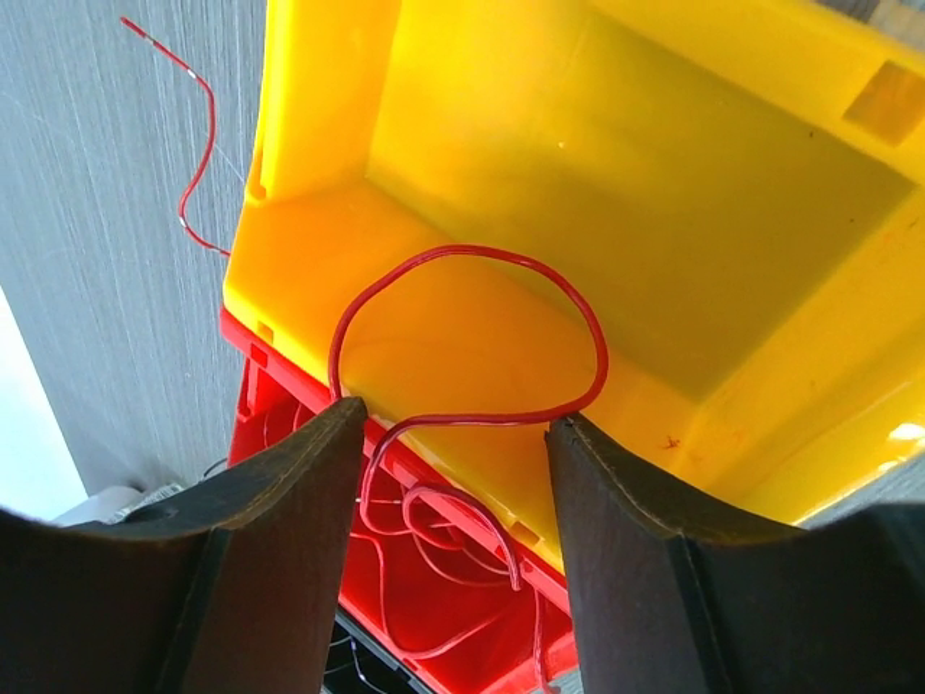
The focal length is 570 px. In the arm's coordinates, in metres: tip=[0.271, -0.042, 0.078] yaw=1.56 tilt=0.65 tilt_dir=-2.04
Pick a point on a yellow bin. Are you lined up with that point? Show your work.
Yellow bin: at (711, 159)
Going straight down, the gripper lands at: (454, 414)
Gap right in the picture ≈ 0.035 m
Gap up in the picture ≈ 0.057 m
Picture right, in the arm's axes = (cos(yaw), sin(yaw)) = (cos(1.56), sin(1.56)) = (0.011, 1.000)
Picture up, in the arm's axes = (-sin(yaw), cos(yaw)) = (-1.000, 0.011)
Move = gap right * picture right + gap up * picture up = 0.035 * (0.011, 1.000) + 0.057 * (-1.000, 0.011) = (-0.057, 0.036) m
New position = tip + move = (0.271, -0.042) + (-0.057, 0.036) = (0.214, -0.006) m
Distance to move = sqrt((-0.057)^2 + 0.036^2) = 0.067 m
Lined up (within 0.02 m)? 0.067 >= 0.02, so no
